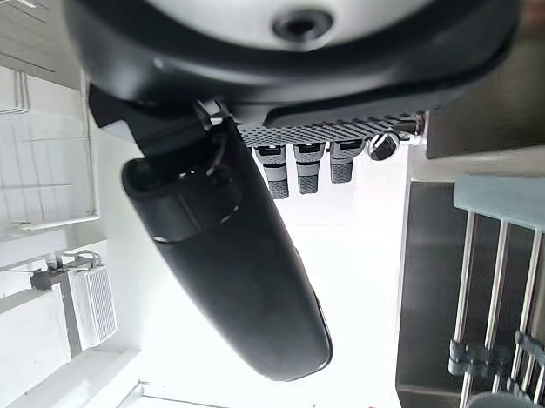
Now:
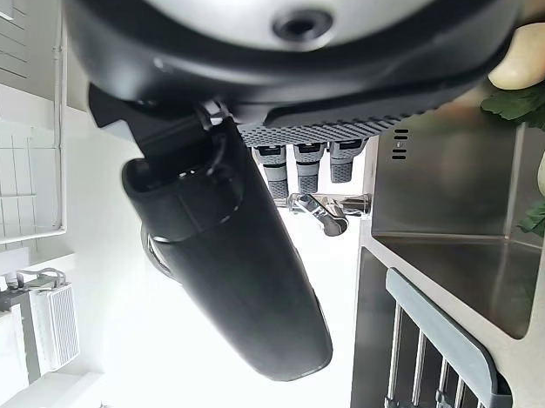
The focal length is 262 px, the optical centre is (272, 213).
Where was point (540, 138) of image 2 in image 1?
out of view
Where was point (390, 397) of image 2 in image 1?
[457, 340]
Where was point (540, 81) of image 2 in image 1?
out of view
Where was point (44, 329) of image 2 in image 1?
[84, 307]
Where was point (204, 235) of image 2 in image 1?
on the gripper
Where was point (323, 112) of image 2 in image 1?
on the gripper
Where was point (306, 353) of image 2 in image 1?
on the gripper
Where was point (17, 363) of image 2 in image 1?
[60, 339]
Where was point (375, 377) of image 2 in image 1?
[428, 333]
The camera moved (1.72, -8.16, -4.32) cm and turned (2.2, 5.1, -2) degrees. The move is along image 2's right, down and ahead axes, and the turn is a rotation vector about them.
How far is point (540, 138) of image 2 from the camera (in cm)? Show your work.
In image 1: out of view, so can't triangulate
Depth by eye ≈ 33.4 cm
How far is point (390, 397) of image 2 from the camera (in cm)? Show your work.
In image 1: (457, 340)
Lens distortion: small
Corrected for the turn = (457, 340) rotated by (-2.2, -5.1, 2) degrees = (423, 351)
Parallax in y = 351 − 397 = -46 px
Pixels from centre = 351 − 213 = 138 px
Depth = (focal length × move down − pixels from centre × move ahead) ÷ parallax = (262 × (-8.16) − 138 × (-4.32)) ÷ (-46) = (-2137.92 − (-596.16)) ÷ (-46) = -1541.76 ÷ (-46) = 33.5 cm
